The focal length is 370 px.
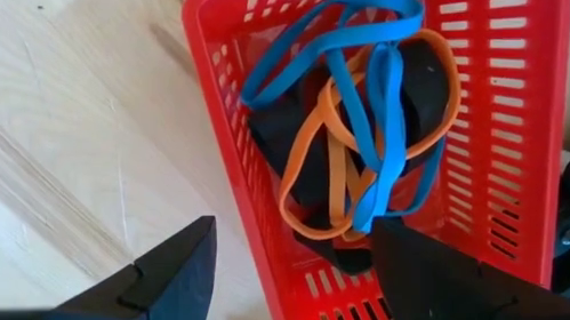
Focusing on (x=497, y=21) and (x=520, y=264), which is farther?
(x=520, y=264)

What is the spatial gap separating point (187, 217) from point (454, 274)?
134 mm

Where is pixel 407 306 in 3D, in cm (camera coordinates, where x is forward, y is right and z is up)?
(8.7, 2.8, -3.4)

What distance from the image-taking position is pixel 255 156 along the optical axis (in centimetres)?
15.2

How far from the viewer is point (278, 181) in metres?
0.180

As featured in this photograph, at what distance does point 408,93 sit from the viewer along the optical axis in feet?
0.497

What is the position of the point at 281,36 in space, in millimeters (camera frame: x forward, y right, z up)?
(156, -2, 51)

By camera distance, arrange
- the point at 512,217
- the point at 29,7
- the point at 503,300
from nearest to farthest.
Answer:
the point at 503,300 < the point at 29,7 < the point at 512,217

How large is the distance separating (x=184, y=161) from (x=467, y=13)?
0.432 ft

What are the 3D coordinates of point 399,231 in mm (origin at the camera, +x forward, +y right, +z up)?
(95, 29, -18)

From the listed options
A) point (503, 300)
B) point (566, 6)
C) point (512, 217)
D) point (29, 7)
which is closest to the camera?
point (503, 300)

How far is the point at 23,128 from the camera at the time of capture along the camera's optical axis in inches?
5.93

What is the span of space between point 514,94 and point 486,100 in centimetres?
1.3

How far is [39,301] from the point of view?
180mm

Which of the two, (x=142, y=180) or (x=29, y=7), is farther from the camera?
(x=142, y=180)

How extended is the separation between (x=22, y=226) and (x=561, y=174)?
0.262 metres

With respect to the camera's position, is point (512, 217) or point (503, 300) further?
point (512, 217)

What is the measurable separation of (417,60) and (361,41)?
1.40 inches

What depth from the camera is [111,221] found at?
172 mm

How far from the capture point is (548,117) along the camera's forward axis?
131 mm

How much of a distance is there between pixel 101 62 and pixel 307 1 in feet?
0.282

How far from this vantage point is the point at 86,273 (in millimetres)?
179

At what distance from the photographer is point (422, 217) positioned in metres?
0.198
